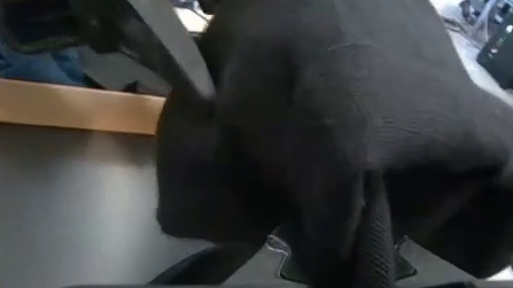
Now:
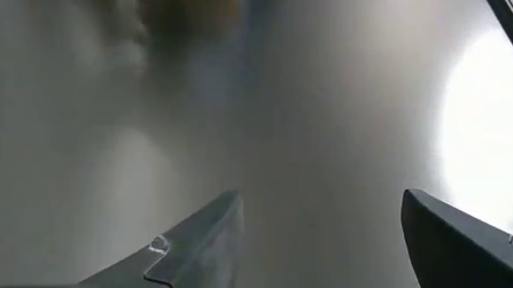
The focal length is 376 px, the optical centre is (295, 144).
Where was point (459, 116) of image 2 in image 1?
hidden
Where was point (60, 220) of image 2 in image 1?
out of view
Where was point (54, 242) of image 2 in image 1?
out of view
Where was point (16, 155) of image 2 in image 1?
out of view
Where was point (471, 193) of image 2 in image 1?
out of view
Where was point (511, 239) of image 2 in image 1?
on the gripper
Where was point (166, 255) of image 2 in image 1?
on the gripper
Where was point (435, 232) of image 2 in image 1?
on the gripper
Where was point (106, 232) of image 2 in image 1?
out of view
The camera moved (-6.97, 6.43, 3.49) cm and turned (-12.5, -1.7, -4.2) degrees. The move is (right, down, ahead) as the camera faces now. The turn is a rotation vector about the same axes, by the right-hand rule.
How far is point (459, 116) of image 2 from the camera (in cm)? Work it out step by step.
In image 1: hidden, so can't triangulate
Depth by eye ~ 44.3 cm
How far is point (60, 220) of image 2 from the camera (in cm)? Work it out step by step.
In image 1: out of view, so can't triangulate
Depth by eye ~ 24.6 cm
